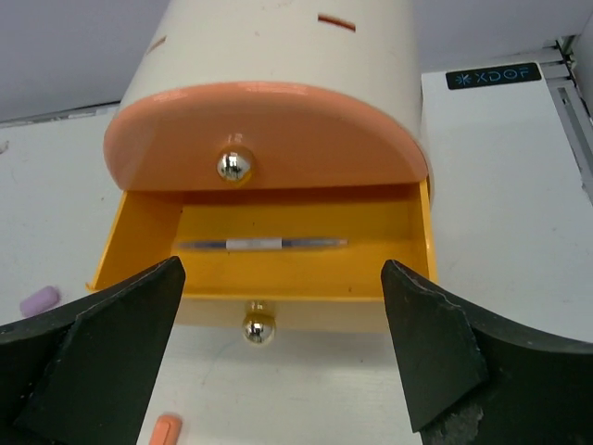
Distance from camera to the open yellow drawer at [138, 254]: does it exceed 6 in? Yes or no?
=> Yes.
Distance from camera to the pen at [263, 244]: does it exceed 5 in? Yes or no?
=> Yes.
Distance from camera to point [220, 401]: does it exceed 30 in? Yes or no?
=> No.
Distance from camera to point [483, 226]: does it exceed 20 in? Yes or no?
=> No.
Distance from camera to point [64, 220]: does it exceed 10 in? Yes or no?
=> Yes.
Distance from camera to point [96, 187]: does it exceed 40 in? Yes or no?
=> No.
